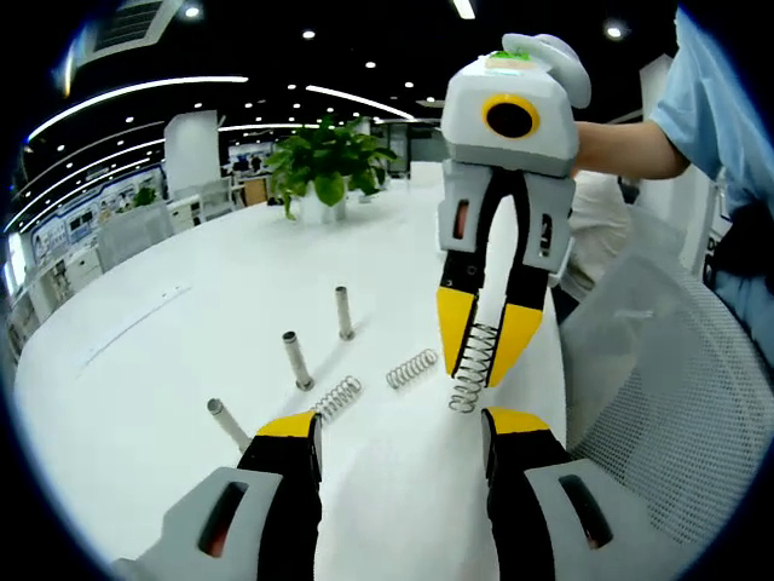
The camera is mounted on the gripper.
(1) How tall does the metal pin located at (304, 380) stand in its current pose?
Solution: I'd say 5.8 cm.
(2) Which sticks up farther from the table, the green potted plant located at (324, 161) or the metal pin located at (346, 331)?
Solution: It's the green potted plant.
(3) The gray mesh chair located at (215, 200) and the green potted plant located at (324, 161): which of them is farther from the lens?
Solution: The gray mesh chair is further.
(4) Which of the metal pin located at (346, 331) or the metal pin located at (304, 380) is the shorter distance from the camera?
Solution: The metal pin located at (304, 380) is the nearer one.
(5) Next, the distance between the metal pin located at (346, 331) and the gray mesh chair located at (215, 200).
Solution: That's roughly 307.8 cm.
